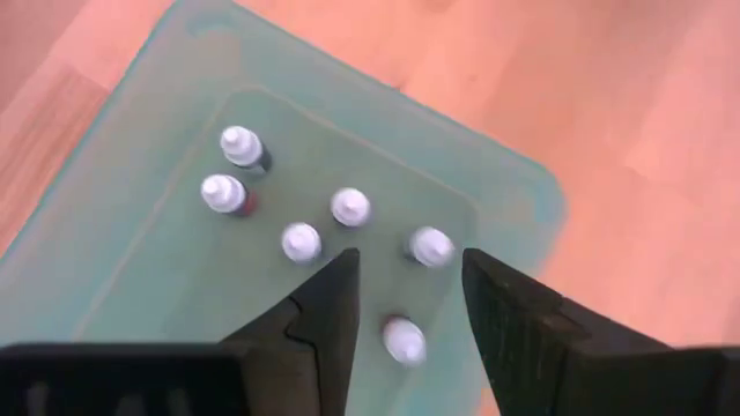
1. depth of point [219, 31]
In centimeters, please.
22.2
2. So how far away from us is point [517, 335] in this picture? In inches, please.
2.7
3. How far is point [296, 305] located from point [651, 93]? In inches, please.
10.9
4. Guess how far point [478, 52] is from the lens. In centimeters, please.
23.4
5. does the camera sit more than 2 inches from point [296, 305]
Yes.
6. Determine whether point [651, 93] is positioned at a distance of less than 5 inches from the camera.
No.
